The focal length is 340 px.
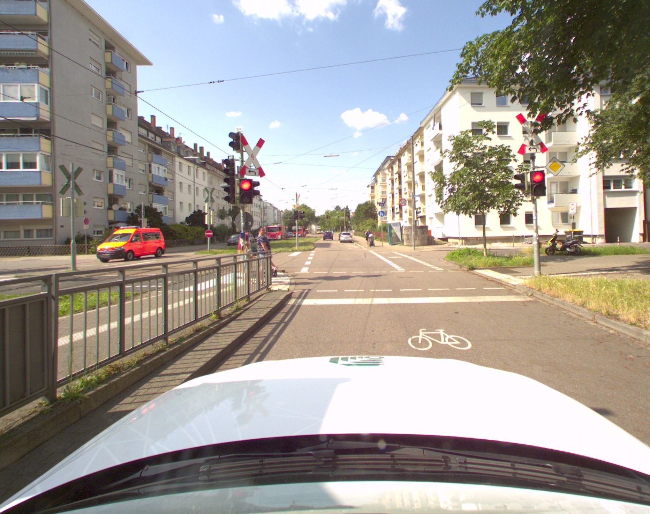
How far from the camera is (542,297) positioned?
22.2 feet

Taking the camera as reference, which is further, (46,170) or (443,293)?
(46,170)

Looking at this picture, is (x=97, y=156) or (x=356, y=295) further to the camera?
(x=97, y=156)

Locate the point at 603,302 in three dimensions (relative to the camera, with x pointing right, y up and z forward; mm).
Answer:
(4727, -761, 5435)

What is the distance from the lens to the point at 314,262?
16772 millimetres

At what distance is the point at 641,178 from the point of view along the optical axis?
1465 cm

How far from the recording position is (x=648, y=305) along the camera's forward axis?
5.04m

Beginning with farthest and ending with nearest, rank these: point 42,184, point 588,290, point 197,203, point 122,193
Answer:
point 197,203 > point 122,193 > point 42,184 > point 588,290

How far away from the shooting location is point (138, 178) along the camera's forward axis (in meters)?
44.6

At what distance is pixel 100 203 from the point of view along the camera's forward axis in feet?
118

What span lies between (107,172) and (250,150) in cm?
3334

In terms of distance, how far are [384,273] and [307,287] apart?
3.56m

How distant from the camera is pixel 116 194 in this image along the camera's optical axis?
121 ft

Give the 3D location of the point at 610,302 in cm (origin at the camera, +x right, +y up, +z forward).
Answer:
(478, -76, 534)

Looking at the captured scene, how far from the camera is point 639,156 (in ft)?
44.7

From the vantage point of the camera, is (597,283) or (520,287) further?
(520,287)

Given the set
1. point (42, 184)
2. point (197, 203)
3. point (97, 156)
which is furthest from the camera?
point (197, 203)

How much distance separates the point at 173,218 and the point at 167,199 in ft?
10.2

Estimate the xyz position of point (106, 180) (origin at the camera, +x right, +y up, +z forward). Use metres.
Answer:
(-22.37, 7.88, 36.45)

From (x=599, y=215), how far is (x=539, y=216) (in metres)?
4.50

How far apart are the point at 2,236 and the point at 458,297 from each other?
38180 mm

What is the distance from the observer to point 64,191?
14.7 metres

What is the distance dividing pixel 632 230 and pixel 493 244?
11918mm
